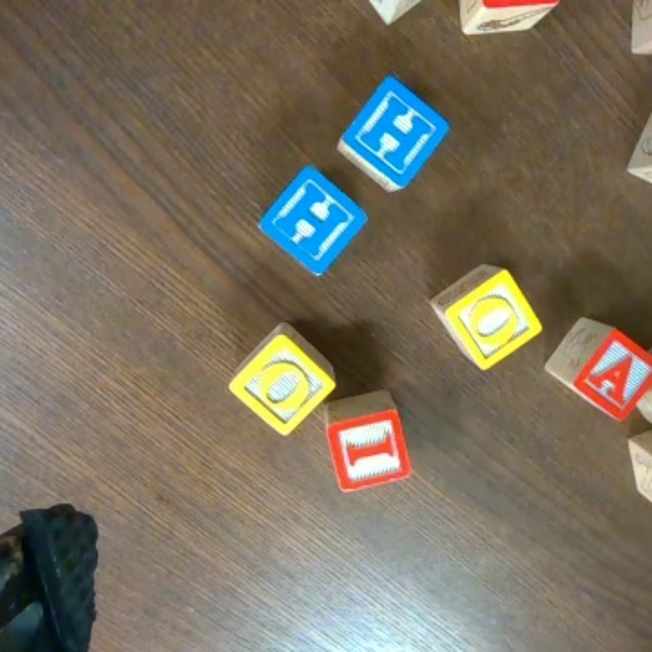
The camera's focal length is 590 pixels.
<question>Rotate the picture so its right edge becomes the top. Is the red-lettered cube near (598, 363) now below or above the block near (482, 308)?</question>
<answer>Above</answer>
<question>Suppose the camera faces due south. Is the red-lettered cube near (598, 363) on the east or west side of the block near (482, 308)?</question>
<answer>West</answer>
